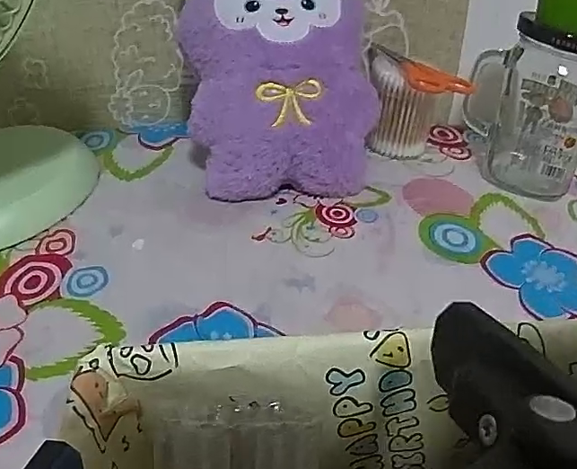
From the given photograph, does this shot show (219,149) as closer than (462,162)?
Yes

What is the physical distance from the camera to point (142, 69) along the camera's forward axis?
469mm

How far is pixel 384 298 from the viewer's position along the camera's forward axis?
31.5 cm

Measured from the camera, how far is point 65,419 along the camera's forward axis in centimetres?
12.6

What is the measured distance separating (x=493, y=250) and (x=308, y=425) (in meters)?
0.261

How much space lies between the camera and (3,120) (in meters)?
0.470

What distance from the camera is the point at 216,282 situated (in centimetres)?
32.0

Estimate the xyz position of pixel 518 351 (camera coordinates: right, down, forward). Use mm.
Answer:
(40, 20, 89)

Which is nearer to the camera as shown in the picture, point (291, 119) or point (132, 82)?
point (291, 119)

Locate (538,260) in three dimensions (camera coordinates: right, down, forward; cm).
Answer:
(17.2, 1.4, 35.3)

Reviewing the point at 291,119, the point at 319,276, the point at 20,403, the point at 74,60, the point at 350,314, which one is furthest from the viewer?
the point at 74,60

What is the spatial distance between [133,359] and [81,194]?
27.3 centimetres

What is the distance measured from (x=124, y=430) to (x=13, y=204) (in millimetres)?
261

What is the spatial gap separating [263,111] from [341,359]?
243 millimetres

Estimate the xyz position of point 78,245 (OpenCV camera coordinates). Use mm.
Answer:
(-137, 5, 345)

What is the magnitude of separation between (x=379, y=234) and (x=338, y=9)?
16.7 centimetres

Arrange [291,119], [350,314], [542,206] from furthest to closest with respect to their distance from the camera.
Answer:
[542,206]
[291,119]
[350,314]

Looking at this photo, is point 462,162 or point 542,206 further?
point 462,162

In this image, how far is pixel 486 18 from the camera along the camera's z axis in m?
0.475

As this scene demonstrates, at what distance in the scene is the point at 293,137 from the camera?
369 mm

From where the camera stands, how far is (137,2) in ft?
1.417

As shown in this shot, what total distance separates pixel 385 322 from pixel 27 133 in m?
0.336

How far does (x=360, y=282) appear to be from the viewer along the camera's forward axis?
1.069 ft
